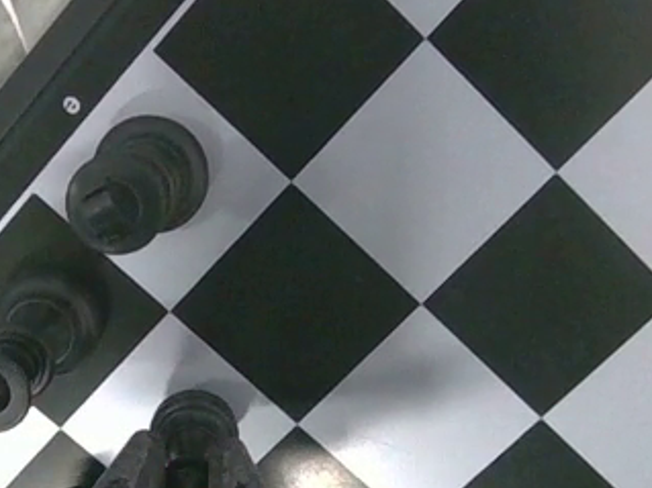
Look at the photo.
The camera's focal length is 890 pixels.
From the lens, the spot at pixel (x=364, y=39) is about 15 cm away.
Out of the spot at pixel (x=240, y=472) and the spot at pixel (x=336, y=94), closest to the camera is the spot at pixel (x=240, y=472).
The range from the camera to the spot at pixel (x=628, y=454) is 17 cm.
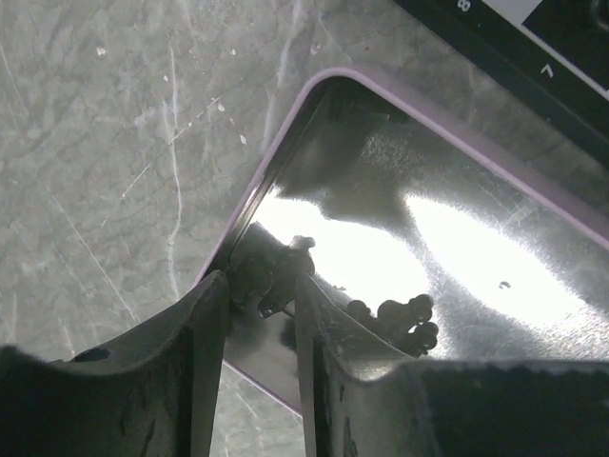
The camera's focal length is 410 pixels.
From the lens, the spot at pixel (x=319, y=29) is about 15 cm away.
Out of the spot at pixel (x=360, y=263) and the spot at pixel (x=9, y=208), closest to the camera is the spot at pixel (x=360, y=263).
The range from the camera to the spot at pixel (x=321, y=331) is 9 cm.
